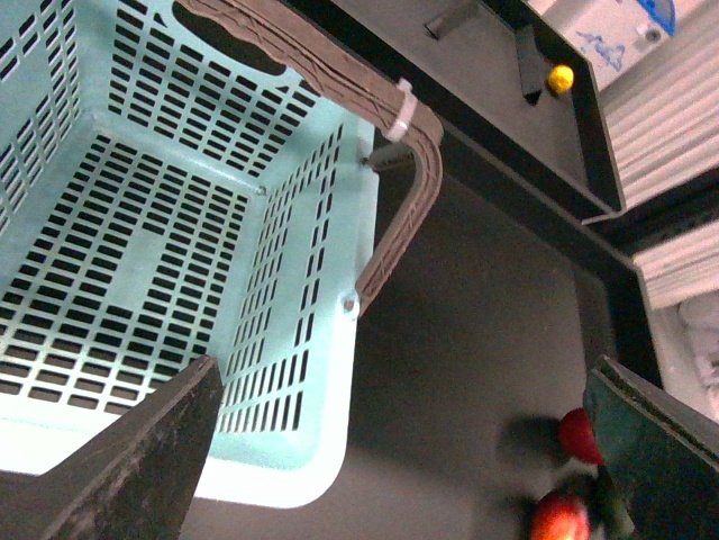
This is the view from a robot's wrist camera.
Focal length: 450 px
the surface at 331,334 distance from viewpoint (mm): 303
distance camera to the surface at 681,203 (mm): 838
measured depth of the surface at 144,513 (mm): 74
farther from camera (the surface at 306,128 vs the surface at 530,471): surface at 530,471
lens-to-surface at 275,57 distance (mm): 213
